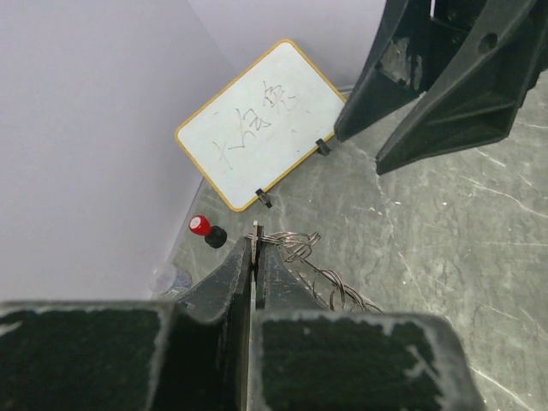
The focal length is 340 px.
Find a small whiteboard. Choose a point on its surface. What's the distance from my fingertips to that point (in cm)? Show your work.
Where the fingertips would meet: at (275, 250), depth ≈ 14.9 cm
Small whiteboard: at (263, 124), depth ≈ 64.6 cm
Forward = object depth - fingertip depth = 64.6 - 14.9 = 49.7 cm
Right of the fingertips ≈ -2.0 cm
Down from the fingertips ≈ -17.9 cm
Straight-line distance = sqrt(forward^2 + right^2 + down^2) = sqrt(49.7^2 + (-2.0)^2 + (-17.9)^2) = 52.9 cm
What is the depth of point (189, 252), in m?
0.69
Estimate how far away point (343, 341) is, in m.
0.03
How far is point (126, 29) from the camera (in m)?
0.60
